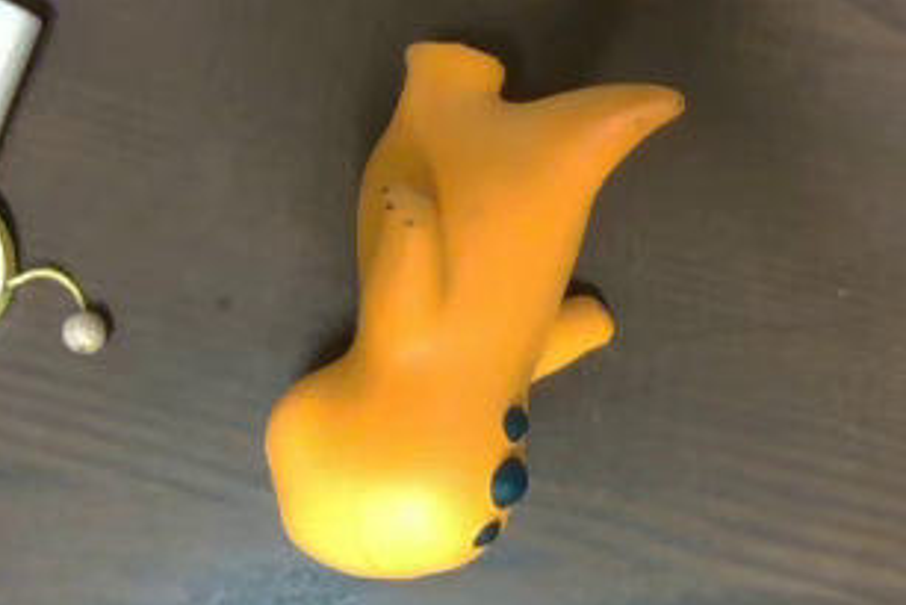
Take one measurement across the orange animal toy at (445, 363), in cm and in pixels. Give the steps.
True size ≈ 12.9 cm
Edge pixels: (366, 576), (544, 101)
Size in the image = √((544 - 366)² + (576 - 101)²) = 507 px
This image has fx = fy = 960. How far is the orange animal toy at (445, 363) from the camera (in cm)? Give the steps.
Depth = focal length × true size / size in the image = 960 × 12.9 / 507 = 24.4 cm
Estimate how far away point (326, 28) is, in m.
0.290
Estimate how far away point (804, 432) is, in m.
0.312
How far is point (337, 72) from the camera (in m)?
0.290
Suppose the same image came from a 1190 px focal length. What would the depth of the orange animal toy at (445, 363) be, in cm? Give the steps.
Depth = focal length × true size / size in the image = 1190 × 12.9 / 507 = 30.3 cm
